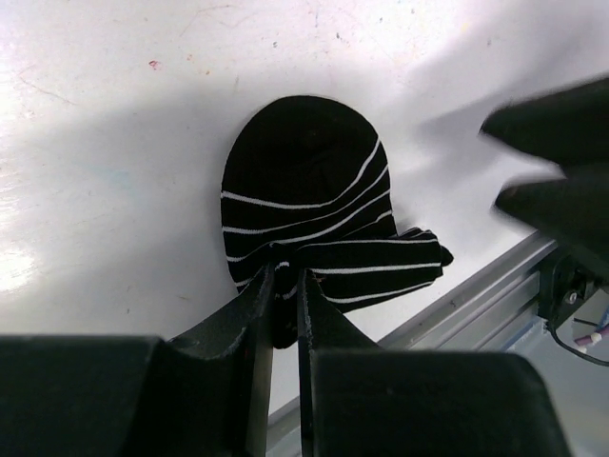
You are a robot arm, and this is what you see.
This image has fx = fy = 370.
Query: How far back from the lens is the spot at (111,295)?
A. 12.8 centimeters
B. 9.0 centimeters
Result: A
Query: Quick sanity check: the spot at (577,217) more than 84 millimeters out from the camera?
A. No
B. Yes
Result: B
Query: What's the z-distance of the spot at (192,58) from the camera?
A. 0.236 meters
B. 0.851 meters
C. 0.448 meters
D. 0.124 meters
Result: D
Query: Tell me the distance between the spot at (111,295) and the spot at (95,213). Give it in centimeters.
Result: 2.9 centimeters
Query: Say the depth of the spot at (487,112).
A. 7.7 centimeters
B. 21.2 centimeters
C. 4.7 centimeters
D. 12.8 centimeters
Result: B
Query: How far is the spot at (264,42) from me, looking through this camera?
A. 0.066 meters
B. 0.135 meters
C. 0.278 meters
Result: B
